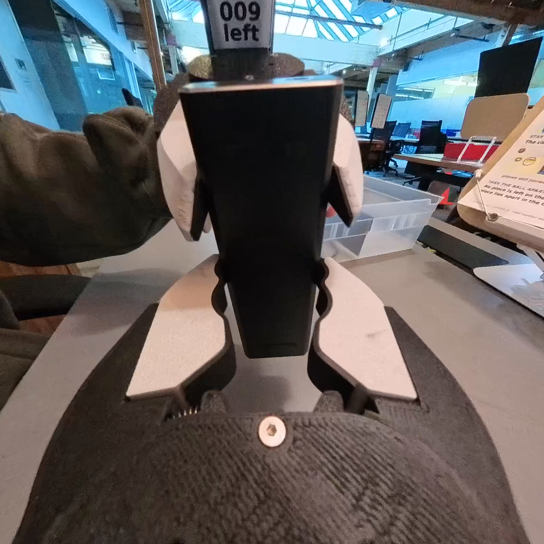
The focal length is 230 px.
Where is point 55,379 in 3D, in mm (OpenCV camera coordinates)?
(-191, 94, 201)

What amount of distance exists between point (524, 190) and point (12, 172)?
1.726ft

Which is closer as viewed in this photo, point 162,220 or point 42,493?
point 42,493

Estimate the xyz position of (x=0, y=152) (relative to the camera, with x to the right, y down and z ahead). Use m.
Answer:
(-0.212, -0.093, 0.179)

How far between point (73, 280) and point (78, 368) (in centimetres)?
19.8

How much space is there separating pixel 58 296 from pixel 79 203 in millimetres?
197

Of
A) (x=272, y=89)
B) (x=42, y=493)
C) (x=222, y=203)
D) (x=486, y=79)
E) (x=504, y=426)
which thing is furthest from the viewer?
(x=486, y=79)

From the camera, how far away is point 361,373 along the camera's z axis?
6.6 cm

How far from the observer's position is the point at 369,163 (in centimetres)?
342.7

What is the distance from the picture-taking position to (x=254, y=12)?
0.14 metres

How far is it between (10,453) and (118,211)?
191mm

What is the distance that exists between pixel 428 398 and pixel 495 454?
0.01 metres

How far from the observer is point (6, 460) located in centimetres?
15.3

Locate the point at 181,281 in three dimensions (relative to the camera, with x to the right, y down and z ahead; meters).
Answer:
(-0.041, 0.004, 0.103)

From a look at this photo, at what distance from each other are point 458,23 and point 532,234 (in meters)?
7.93

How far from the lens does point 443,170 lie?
1.93m

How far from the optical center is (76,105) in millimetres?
4028

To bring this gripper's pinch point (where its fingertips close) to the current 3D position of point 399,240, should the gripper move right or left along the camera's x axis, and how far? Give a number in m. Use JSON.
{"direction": "right", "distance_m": 0.233}

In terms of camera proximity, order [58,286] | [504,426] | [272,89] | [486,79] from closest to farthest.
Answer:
1. [272,89]
2. [504,426]
3. [58,286]
4. [486,79]

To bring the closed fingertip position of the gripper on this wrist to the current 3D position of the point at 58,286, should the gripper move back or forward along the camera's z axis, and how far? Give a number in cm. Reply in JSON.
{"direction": "forward", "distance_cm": 18.6}

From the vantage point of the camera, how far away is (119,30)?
4.83 metres

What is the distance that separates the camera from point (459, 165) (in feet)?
4.93

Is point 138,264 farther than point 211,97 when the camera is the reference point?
Yes

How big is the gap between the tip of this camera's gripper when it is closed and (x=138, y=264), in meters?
0.31

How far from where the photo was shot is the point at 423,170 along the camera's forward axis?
1880 mm

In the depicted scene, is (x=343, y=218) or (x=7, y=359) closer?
(x=343, y=218)

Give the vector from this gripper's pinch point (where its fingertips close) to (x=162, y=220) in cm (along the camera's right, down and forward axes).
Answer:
(-11.6, -4.7, 9.7)
